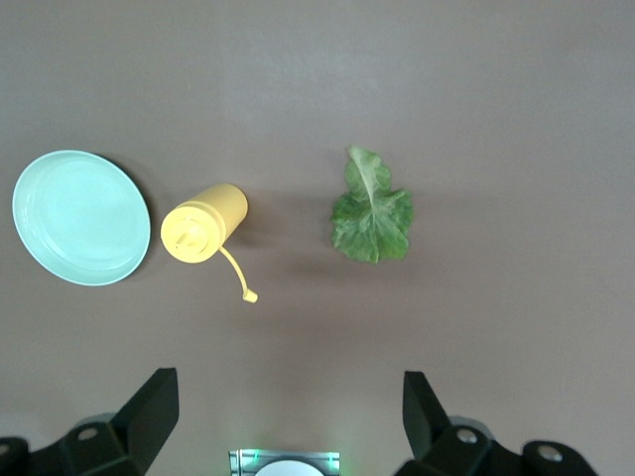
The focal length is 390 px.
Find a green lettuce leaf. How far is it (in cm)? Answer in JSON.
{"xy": [370, 210], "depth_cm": 53.2}
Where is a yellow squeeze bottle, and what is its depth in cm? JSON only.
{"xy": [204, 223], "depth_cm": 39.4}
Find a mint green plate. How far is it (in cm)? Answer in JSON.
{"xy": [79, 216], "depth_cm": 56.3}
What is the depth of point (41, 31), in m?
0.501
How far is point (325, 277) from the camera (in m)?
0.585
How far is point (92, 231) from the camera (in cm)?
56.9
